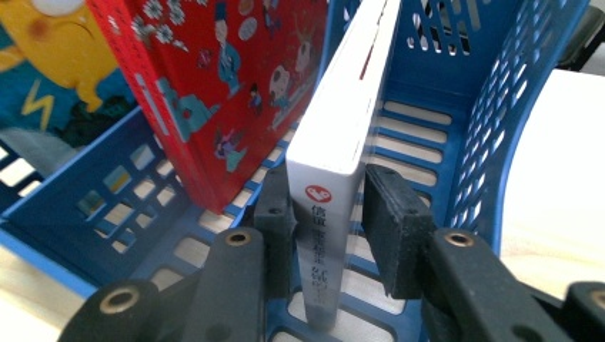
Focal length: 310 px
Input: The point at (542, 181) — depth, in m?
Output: I'd say 0.225 m.
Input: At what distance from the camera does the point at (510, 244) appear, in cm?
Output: The point at (510, 244) sits about 19.4 cm away.
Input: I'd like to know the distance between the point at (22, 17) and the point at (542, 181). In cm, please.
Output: That's roughly 33.5 cm.
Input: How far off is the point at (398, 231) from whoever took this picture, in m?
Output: 0.073 m from the camera.
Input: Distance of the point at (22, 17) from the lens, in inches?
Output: The depth is 6.1 in.
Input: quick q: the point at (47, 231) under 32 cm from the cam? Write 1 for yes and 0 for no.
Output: 1
